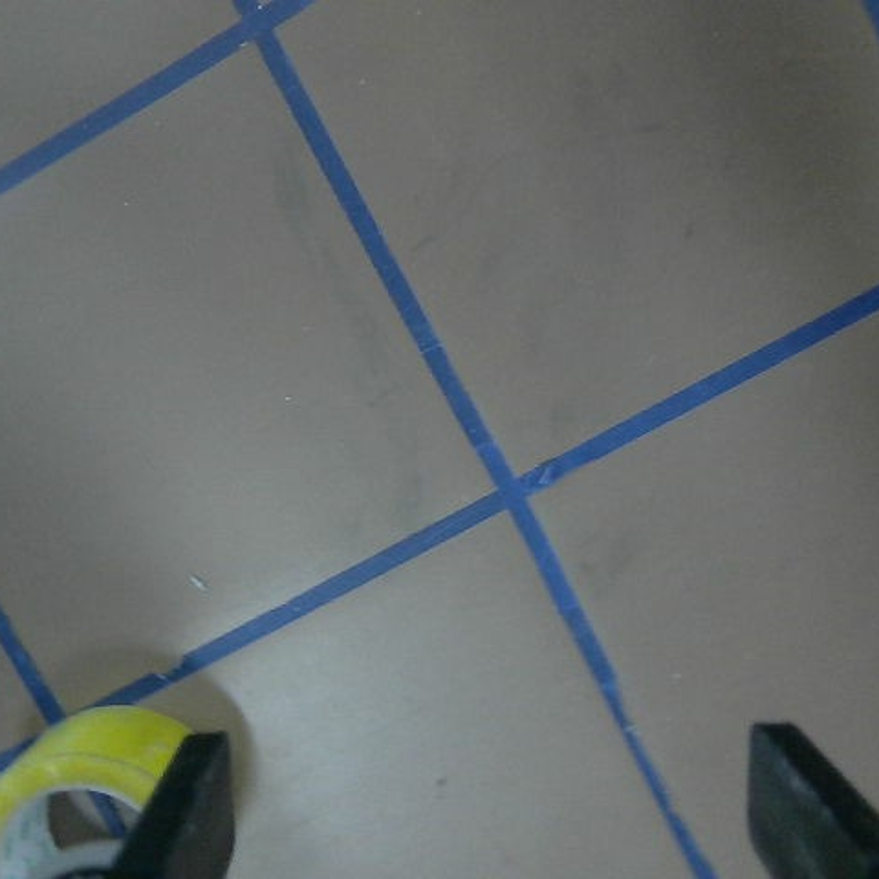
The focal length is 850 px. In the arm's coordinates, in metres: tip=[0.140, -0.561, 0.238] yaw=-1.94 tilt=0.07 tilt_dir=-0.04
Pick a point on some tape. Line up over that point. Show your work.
Tape: pixel (114, 751)
Going straight down, the gripper lands at: (463, 546)
Error right in the picture: about -0.153 m
Error up in the picture: about -0.081 m
Picture right, in the arm's axes = (cos(yaw), sin(yaw)) = (cos(-1.94), sin(-1.94)) = (-0.361, -0.933)
Picture up, in the arm's axes = (-sin(yaw), cos(yaw)) = (0.933, -0.361)
Move = error right * picture right + error up * picture up = -0.153 * (-0.361, -0.933) + (-0.081) * (0.933, -0.361) = (-0.020, 0.172) m
New position = tip + move = (0.140, -0.561) + (-0.020, 0.172) = (0.120, -0.389) m
Length of the move = sqrt((-0.020)^2 + 0.172^2) = 0.173 m
Lined up before moving (within 0.02 m)? 0.173 >= 0.02, so no
